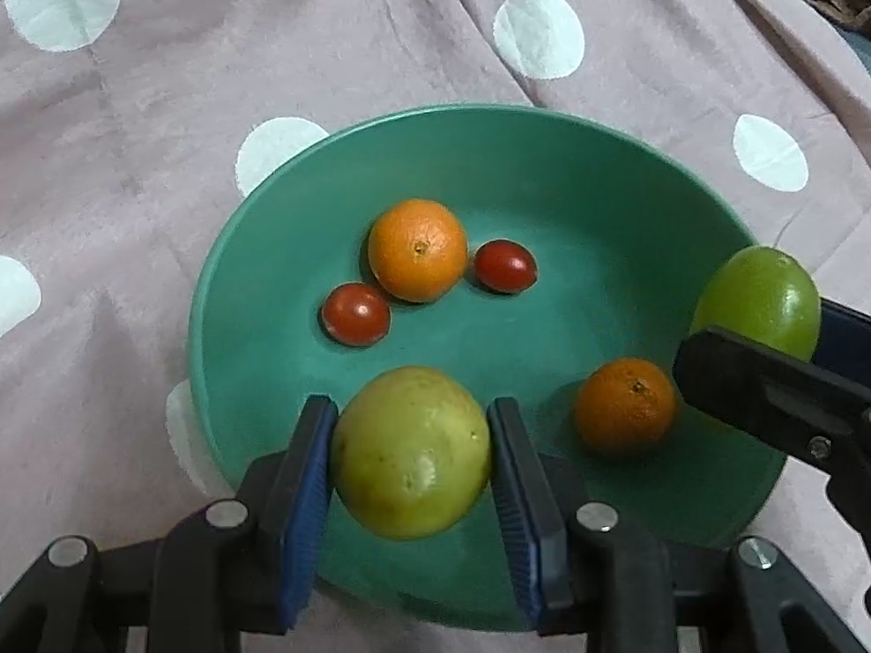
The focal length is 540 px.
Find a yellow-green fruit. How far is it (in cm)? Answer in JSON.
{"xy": [410, 451], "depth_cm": 9.6}
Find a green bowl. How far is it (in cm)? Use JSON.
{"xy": [258, 266], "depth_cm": 20.3}
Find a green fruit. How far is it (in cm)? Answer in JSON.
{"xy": [761, 301], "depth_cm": 10.5}
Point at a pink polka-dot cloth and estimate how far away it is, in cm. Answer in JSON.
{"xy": [152, 99], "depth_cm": 28.5}
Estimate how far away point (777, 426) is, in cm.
8.6
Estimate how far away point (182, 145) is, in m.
0.304
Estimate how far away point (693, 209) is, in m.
0.207
